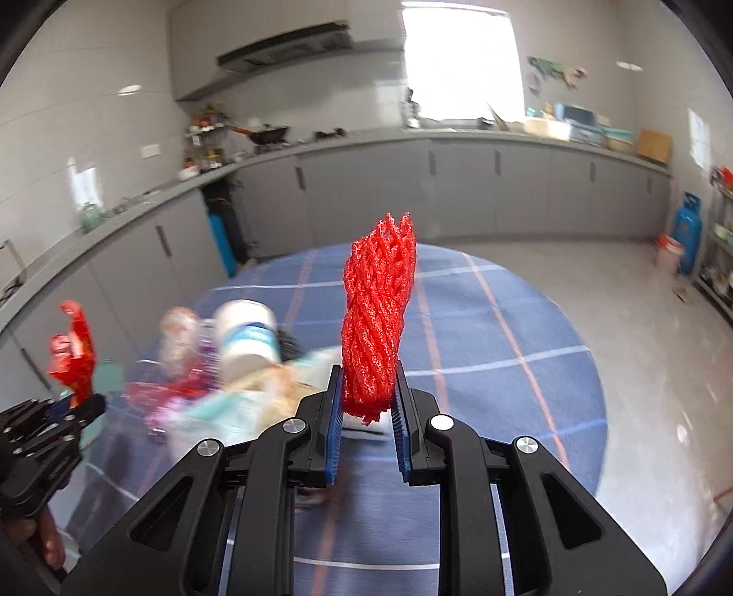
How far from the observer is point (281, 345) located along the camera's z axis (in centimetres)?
28.2

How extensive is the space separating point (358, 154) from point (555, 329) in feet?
5.078

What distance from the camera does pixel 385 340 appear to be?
114mm

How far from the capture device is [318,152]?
4.954 ft

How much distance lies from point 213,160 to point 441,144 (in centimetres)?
171.1

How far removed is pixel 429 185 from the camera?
1.598 m

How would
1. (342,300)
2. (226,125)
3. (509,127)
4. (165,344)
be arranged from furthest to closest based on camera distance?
(226,125) → (509,127) → (342,300) → (165,344)

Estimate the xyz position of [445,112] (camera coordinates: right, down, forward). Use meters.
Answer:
(0.641, -1.451, 1.760)

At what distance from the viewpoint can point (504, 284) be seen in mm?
362

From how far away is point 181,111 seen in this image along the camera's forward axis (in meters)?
1.508

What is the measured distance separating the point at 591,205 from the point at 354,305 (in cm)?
234.0

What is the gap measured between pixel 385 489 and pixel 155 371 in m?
0.323

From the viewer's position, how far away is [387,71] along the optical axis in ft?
5.251

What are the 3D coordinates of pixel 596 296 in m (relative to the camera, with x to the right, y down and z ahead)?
(1.306, -0.023, 1.174)

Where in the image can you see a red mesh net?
(376, 317)

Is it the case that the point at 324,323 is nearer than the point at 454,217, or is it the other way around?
the point at 324,323

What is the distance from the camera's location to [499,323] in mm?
305

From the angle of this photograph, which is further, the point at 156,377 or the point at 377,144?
the point at 377,144
